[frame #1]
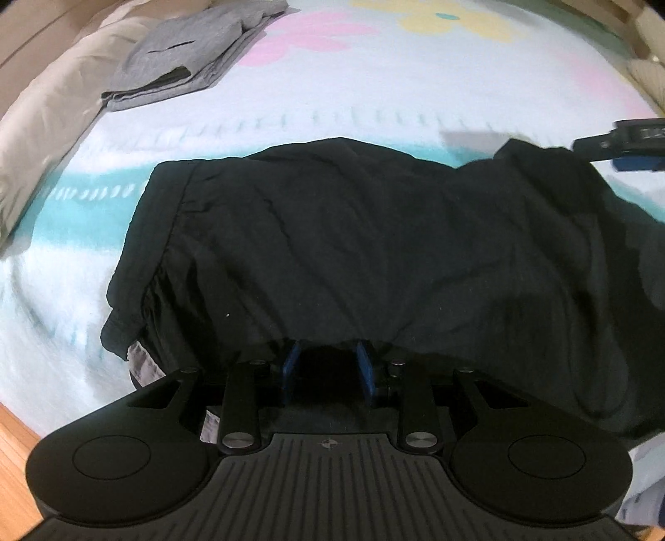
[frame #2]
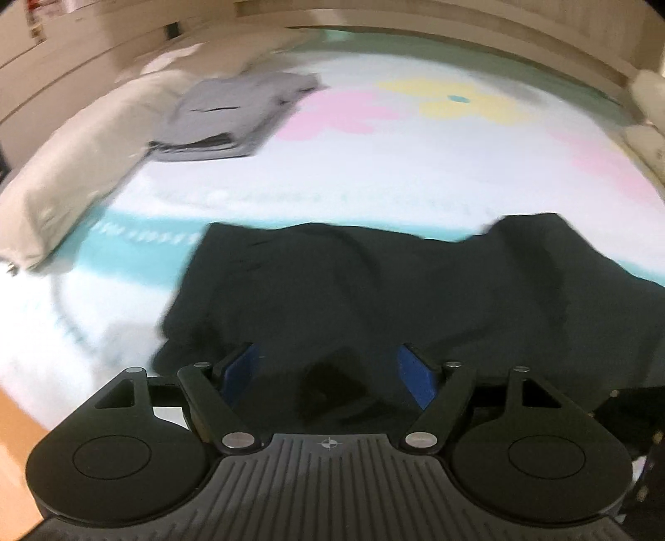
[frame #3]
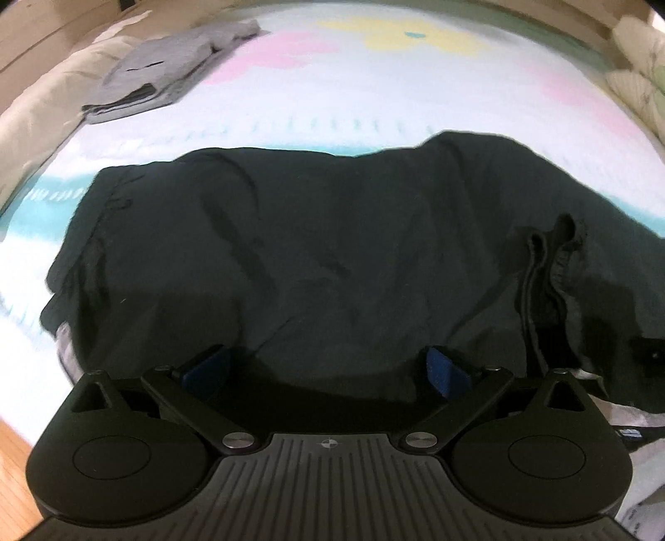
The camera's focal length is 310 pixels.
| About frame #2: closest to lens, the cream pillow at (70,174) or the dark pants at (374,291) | the dark pants |
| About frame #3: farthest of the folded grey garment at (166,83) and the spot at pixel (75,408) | the folded grey garment at (166,83) |
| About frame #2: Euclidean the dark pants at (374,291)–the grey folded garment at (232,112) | 0.37 m |
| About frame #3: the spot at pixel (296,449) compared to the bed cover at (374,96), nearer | the spot at pixel (296,449) |
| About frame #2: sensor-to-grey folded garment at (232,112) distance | 0.42 m |
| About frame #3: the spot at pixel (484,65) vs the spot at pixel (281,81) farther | the spot at pixel (484,65) |
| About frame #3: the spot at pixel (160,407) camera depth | 0.08 m |
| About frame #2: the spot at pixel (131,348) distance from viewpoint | 0.23 m |
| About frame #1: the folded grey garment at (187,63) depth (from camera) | 0.27 m |
